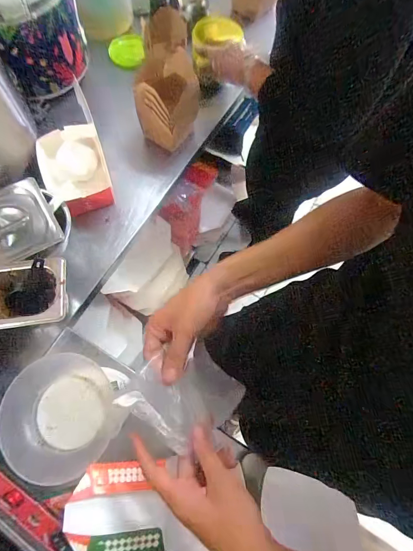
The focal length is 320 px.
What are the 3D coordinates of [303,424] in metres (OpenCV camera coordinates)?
(0.120, 0.189, 0.422)

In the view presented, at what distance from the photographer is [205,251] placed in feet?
4.892

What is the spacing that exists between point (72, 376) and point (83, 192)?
0.398 metres

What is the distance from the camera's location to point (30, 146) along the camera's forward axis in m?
0.632

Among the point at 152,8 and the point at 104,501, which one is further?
the point at 152,8

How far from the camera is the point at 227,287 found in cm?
40.4

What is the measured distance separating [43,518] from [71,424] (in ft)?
0.384

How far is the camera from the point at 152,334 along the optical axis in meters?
0.395

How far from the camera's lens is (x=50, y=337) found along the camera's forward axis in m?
0.573

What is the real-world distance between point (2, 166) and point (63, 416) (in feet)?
1.572

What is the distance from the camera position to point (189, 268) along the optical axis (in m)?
1.475

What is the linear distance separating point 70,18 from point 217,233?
0.936 metres

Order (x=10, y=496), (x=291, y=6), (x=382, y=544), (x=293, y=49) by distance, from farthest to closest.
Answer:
(x=293, y=49)
(x=291, y=6)
(x=382, y=544)
(x=10, y=496)

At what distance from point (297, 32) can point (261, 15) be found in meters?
0.423

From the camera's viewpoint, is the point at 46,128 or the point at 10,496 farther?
the point at 46,128

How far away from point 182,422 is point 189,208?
0.744 m

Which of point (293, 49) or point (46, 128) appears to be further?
point (46, 128)

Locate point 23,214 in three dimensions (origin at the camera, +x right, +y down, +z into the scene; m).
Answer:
(-0.337, -0.112, 0.564)

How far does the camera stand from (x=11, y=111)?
580mm

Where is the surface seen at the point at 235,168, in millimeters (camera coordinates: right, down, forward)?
(115, -442, 1341)

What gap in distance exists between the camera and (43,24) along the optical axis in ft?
1.941

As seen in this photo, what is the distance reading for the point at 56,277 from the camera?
50.5 cm

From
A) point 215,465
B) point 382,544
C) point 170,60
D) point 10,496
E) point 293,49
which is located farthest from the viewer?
point 170,60
